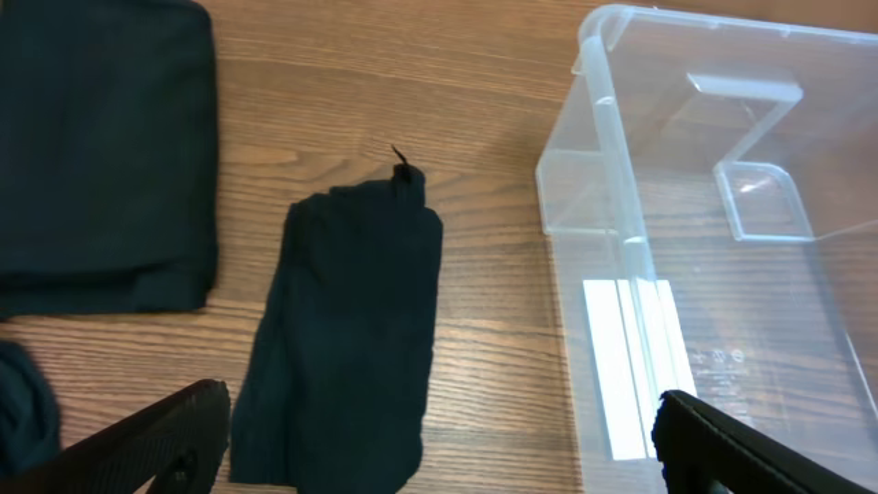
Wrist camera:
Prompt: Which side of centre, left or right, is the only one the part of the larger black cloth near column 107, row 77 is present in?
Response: Left

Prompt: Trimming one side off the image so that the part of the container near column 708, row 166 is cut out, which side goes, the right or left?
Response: Right

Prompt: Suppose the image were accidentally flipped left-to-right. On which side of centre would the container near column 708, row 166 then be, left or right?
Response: Left

